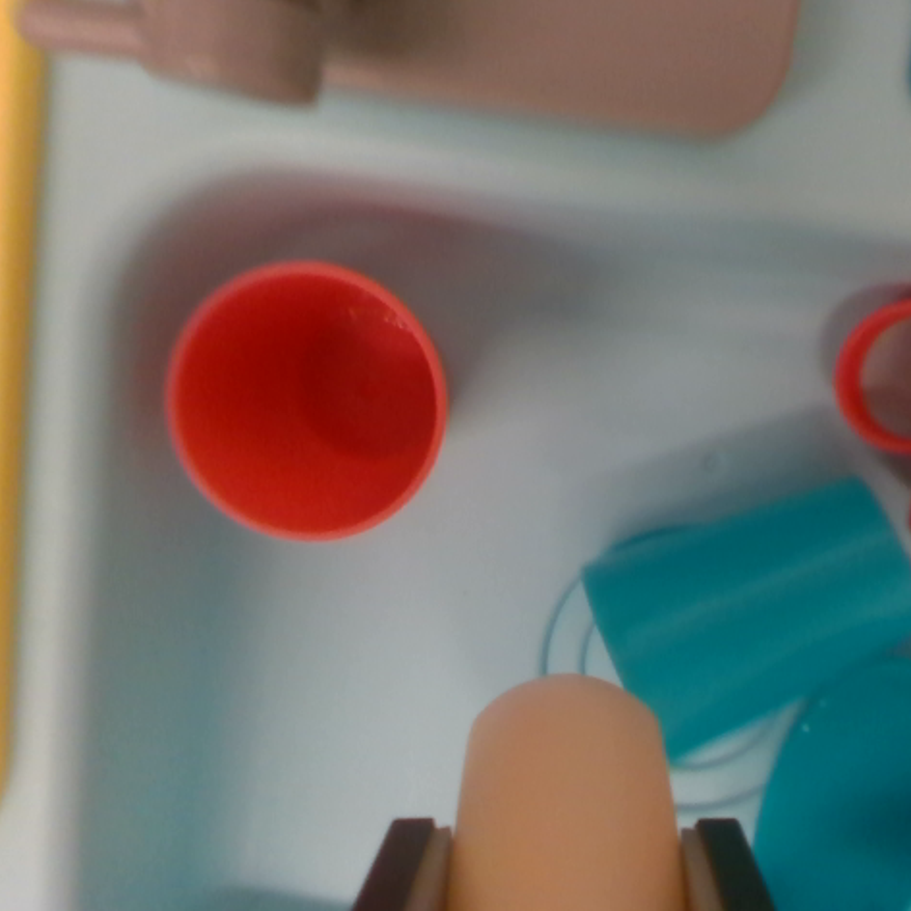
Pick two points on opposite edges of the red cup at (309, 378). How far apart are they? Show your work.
True size ≈ 4.1 cm
Endpoints: (288, 538), (324, 264)
Apparent size = √((324 - 288)² + (538 - 264)²) = 276 px
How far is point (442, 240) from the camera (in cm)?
21.8
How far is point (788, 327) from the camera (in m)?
0.225
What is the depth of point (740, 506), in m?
0.230
